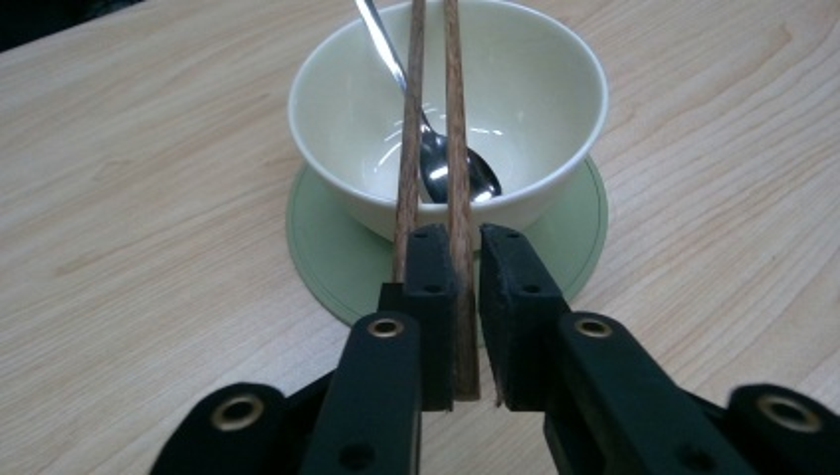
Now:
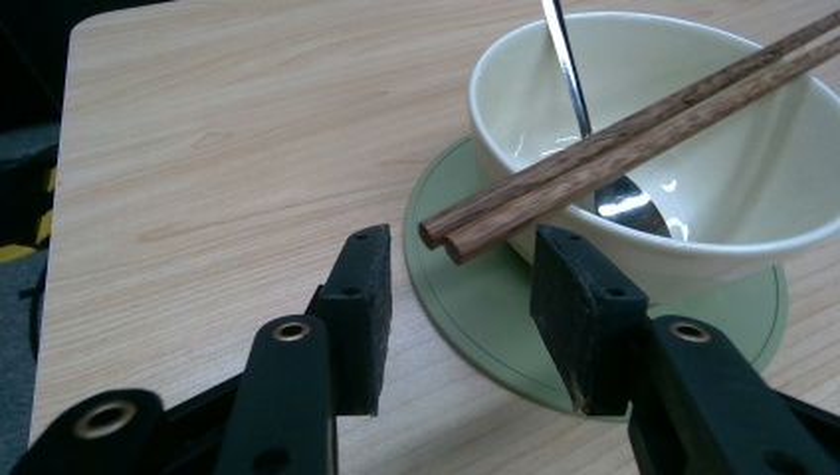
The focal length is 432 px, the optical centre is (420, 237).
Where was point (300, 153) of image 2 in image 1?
[193, 168]
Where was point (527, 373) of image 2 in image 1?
hidden
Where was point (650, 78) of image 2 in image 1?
[471, 51]
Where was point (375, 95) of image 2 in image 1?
[258, 100]
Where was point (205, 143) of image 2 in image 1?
[105, 174]
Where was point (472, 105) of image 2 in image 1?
[289, 116]
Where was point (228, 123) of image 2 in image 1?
[125, 151]
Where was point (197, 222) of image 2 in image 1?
[107, 249]
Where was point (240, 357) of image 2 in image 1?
[157, 356]
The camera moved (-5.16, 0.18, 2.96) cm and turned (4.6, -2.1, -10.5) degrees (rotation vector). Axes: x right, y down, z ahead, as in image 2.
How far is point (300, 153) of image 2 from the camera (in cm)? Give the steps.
In image 1: (193, 168)
Lens distortion: small
Corrected for the turn = (193, 168) rotated by (-4.6, 2.1, 10.5) degrees = (228, 166)
Parallax in x = 228 − 300 = -72 px
Pixels from centre = 228 − 420 = -192 px
Depth = (focal length × move right − pixels from centre × move ahead) / parallax = (432 × (-5.16) − (-192) × 2.96) / (-72) = (-2229.12 − (-568.32)) / (-72) = -1660.8 / (-72) = 23.1 cm
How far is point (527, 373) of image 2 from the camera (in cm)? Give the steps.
In image 1: hidden, so can't triangulate
Depth by eye ≈ 15.3 cm
